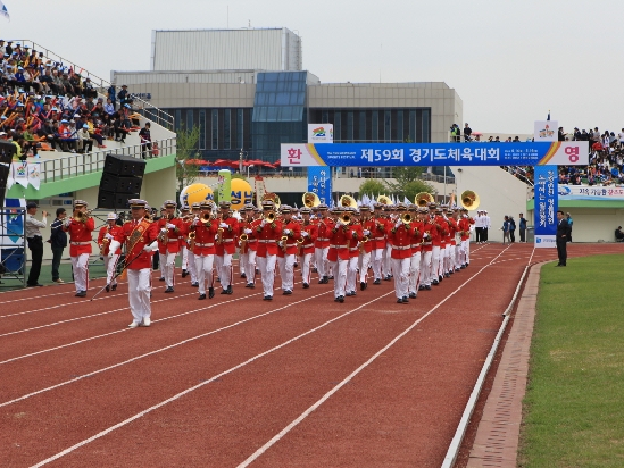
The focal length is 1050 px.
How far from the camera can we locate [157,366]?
40.6ft

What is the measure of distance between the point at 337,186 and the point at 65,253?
4651 cm

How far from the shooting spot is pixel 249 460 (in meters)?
7.94

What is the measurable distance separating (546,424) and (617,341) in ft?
16.3

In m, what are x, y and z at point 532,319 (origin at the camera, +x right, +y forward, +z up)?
(3.61, 17.23, -1.40)

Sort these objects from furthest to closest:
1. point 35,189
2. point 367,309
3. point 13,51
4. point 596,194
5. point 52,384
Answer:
1. point 596,194
2. point 13,51
3. point 35,189
4. point 367,309
5. point 52,384

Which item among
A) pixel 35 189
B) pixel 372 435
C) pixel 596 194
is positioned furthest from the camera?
pixel 596 194

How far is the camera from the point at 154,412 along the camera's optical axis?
9.67 meters

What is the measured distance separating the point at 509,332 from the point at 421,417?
6493 mm

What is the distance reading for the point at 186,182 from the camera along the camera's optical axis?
2675 inches

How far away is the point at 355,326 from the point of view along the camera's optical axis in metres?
16.5

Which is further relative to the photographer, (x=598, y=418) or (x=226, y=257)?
(x=226, y=257)

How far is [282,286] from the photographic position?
22.5 meters

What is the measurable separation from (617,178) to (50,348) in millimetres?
49450

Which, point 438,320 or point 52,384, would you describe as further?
point 438,320

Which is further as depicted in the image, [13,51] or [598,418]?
[13,51]

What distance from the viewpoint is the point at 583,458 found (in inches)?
296

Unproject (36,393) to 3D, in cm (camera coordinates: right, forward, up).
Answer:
(-277, 1061, -161)

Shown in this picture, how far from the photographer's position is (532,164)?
43.1 meters

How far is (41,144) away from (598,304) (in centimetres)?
2097

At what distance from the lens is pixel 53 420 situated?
9.32m

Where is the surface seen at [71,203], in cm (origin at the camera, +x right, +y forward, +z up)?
(-806, 3523, 101)

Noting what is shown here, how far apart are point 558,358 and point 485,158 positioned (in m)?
31.2
